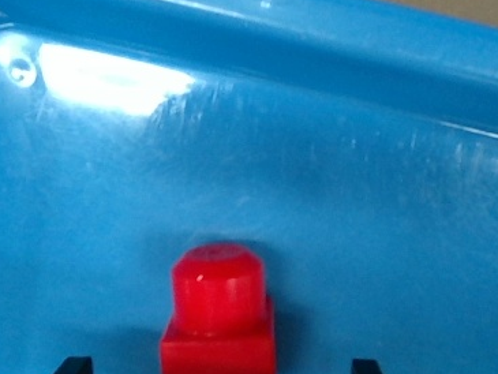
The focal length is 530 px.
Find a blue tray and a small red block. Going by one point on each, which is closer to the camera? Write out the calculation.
Blue tray: at (453, 194), depth ≈ 16.4 cm
Small red block: at (218, 343), depth ≈ 14.2 cm
Depths: 14.2 < 16.4
Closer to the camera: small red block
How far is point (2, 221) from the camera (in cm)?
16.7
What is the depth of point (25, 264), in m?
0.170
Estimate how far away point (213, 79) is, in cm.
15.9
